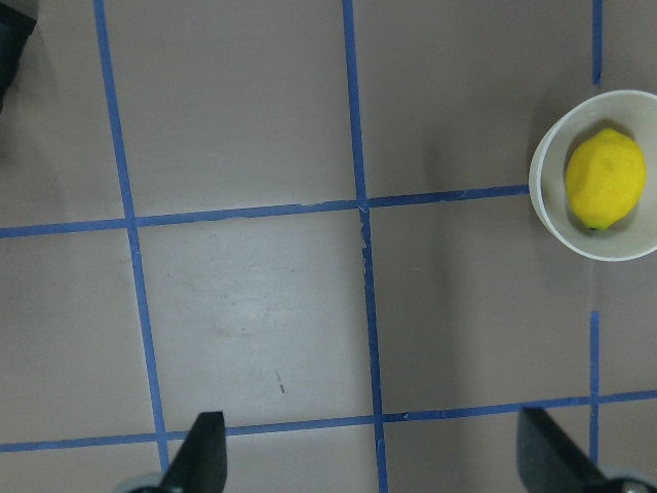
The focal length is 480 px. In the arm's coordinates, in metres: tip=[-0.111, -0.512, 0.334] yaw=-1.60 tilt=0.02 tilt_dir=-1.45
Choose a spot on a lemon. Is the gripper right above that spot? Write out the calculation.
Lemon: at (606, 172)
Spot straight below the gripper: (339, 267)
Gap right in the picture ≈ 0.242 m
Gap up in the picture ≈ 0.091 m
Picture right, in the arm's axes = (cos(yaw), sin(yaw)) = (cos(-1.60), sin(-1.60)) = (-0.029, -1.000)
Picture up, in the arm's axes = (-sin(yaw), cos(yaw)) = (1.000, -0.029)
Move = gap right · picture right + gap up · picture up = 0.242 · (-0.029, -1.000) + 0.091 · (1.000, -0.029) = (0.084, -0.245) m
New position = tip + move = (-0.111, -0.512) + (0.084, -0.245) = (-0.027, -0.757) m
Length of the move = √(0.084² + (-0.245)²) = 0.259 m
Lined up (within 0.02 m)? 0.259 ≥ 0.02, so no
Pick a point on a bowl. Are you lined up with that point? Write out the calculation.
Bowl: at (628, 112)
Spot straight below the gripper: (339, 267)
Gap right in the picture ≈ 0.272 m
Gap up in the picture ≈ 0.146 m
Picture right, in the arm's axes = (cos(yaw), sin(yaw)) = (cos(-1.60), sin(-1.60)) = (-0.029, -1.000)
Picture up, in the arm's axes = (-sin(yaw), cos(yaw)) = (1.000, -0.029)
Move = gap right · picture right + gap up · picture up = 0.272 · (-0.029, -1.000) + 0.146 · (1.000, -0.029) = (0.138, -0.276) m
New position = tip + move = (-0.111, -0.512) + (0.138, -0.276) = (0.027, -0.788) m
Length of the move = √(0.138² + (-0.276)²) = 0.309 m
Lined up (within 0.02 m)? 0.309 ≥ 0.02, so no
